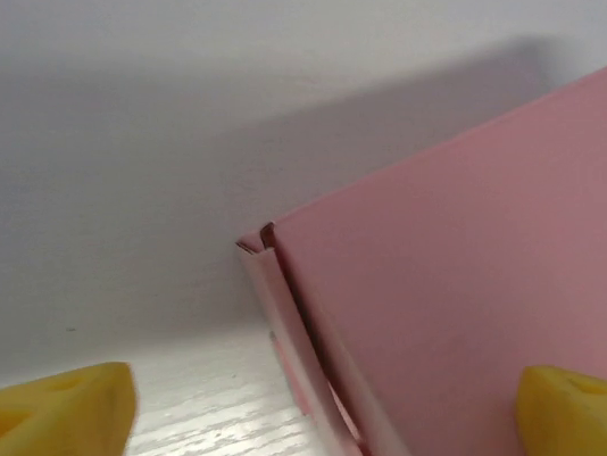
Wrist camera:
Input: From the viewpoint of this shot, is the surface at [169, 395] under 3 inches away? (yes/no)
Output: no
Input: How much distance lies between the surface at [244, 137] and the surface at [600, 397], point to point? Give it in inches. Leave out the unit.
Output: 4.7
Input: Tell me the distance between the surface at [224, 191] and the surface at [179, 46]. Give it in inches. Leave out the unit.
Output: 1.9
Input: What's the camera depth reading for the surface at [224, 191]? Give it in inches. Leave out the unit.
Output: 5.8
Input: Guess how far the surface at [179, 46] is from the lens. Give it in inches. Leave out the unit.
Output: 5.6
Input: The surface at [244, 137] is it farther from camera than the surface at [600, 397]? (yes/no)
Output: yes
